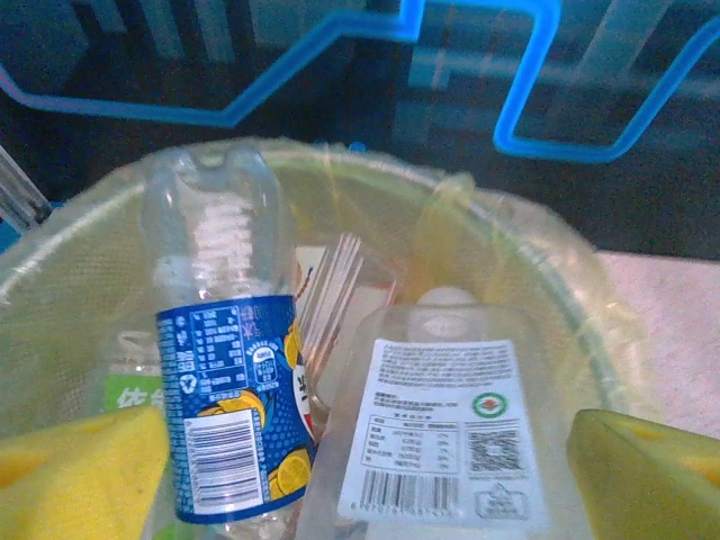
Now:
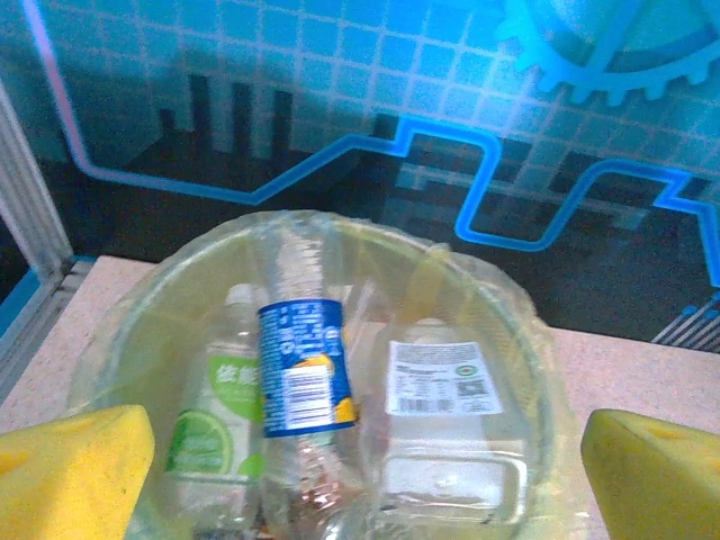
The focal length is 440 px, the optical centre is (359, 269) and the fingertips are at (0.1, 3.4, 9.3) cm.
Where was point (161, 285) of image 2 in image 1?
[11, 284]
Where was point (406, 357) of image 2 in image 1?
[396, 372]
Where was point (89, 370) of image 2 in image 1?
out of view
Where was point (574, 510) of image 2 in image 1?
out of view
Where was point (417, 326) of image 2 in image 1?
[424, 309]
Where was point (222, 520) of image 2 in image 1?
out of view
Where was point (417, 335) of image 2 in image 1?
[422, 325]
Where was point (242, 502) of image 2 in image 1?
out of view
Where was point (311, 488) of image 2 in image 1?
out of view
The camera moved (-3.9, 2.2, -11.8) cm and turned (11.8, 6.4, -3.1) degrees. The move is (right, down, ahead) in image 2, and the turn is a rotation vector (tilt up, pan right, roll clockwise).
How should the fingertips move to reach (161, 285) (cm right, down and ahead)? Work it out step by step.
Match in image 1: (11, 284)
Lens distortion: small
Without the rotation = (11, 284) rotated by (-11.8, -6.4, 3.1) degrees = (-91, 360)
Shift in x = -91 - 161 = -252 px
Pixels from centre = -91 - 359 = -450 px
Depth = (focal length * move right - pixels from centre * move ahead) / shift = (440 * (-3.9) - (-450) * (-11.8)) / (-252) = (-1716 - 5310) / (-252) = -7026 / (-252) = 27.9 cm
Right of the camera = (x - centre x) * depth / focal length = (161 - 359) * 27.9 / 440 = -12.6 cm
Down from the camera = (y - centre y) * depth / focal length = (285 - 269) * 27.9 / 440 = 1.0 cm
Offset = (right, down, depth) - fingertips = (-12.6, 1.0, 27.9) - (0.1, 3.4, 9.3) = (-12.7, -2.4, 18.6) cm
Would the fingertips close on that exact spot? no
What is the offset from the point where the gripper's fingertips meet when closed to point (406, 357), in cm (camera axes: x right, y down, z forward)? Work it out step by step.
Match in image 1: (396, 372)
Lens distortion: small
Without the rotation = (396, 372) rotated by (-11.8, -6.4, 3.1) degrees = (339, 474)
Shift in y = 474 - 357 = 117 px
Pixels from centre = 474 - 269 = 205 px
Depth = (focal length * move down - pixels from centre * move ahead) / shift = (440 * 2.2 - 205 * (-11.8)) / 117 = (968 - (-2419)) / 117 = 3387 / 117 = 28.9 cm
Right of the camera = (x - centre x) * depth / focal length = (406 - 359) * 28.9 / 440 = 3.1 cm
Down from the camera = (y - centre y) * depth / focal length = (357 - 269) * 28.9 / 440 = 5.8 cm
Offset = (right, down, depth) - fingertips = (3.1, 5.8, 28.9) - (0.1, 3.4, 9.3) = (3.0, 2.4, 19.6) cm
Would the fingertips close on that exact spot? no
